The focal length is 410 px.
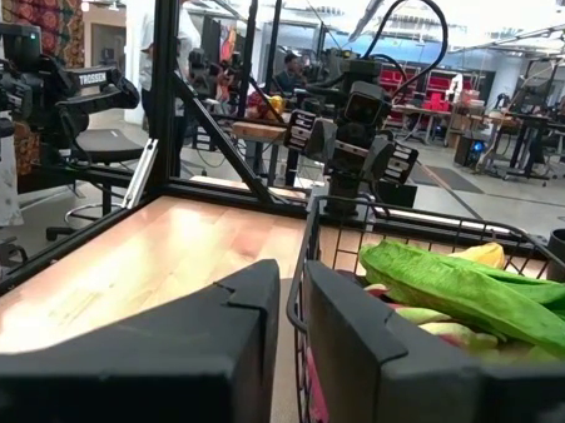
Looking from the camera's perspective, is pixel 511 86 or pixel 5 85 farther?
pixel 511 86

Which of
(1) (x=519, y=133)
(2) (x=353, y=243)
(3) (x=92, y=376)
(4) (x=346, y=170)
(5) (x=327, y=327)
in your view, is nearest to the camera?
(3) (x=92, y=376)

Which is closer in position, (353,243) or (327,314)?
(327,314)

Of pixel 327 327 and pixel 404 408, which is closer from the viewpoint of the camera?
pixel 404 408

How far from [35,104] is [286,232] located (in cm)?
59.2

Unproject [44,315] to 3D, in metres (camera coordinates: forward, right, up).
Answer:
(0.432, -0.265, -0.116)

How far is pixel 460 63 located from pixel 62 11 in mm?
4320

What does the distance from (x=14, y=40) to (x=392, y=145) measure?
730mm

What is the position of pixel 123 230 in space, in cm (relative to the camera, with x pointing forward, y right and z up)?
(68.0, -27.4, -3.3)

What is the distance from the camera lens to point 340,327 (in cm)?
7.7

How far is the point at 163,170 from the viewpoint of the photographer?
2.934ft

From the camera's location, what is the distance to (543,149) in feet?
15.222

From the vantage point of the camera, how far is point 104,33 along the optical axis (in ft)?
11.114

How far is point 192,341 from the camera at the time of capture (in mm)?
53

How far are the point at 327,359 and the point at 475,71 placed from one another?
5571 mm

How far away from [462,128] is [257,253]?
4.887 metres

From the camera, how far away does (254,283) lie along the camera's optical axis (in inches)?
3.19

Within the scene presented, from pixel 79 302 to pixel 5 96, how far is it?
56.8 cm

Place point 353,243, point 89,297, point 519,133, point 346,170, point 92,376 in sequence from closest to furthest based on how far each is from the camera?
point 92,376
point 89,297
point 346,170
point 353,243
point 519,133

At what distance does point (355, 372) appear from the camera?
0.070m

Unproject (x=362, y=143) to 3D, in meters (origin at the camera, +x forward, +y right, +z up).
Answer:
(0.623, 0.122, 0.104)

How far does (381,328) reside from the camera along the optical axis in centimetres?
7.1

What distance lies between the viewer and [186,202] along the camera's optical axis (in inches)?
34.36
